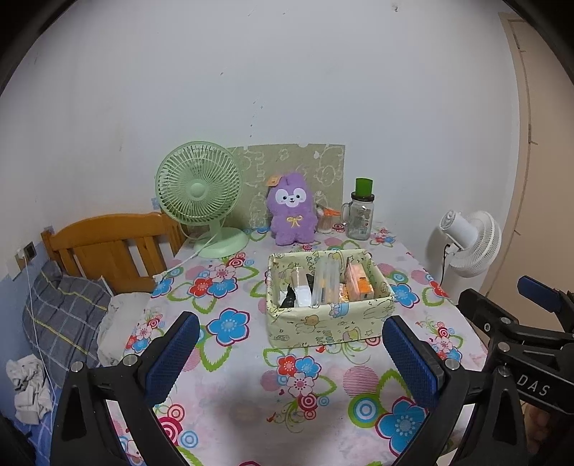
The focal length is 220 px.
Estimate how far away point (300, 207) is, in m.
0.63
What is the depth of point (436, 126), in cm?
60.5
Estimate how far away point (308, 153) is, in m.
0.66
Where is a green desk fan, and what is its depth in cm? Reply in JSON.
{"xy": [198, 178], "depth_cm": 45.0}
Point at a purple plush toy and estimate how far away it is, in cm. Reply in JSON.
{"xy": [290, 201], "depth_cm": 63.0}
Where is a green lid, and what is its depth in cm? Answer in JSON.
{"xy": [363, 185], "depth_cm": 59.2}
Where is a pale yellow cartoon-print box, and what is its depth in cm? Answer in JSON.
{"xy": [327, 324], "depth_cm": 30.7}
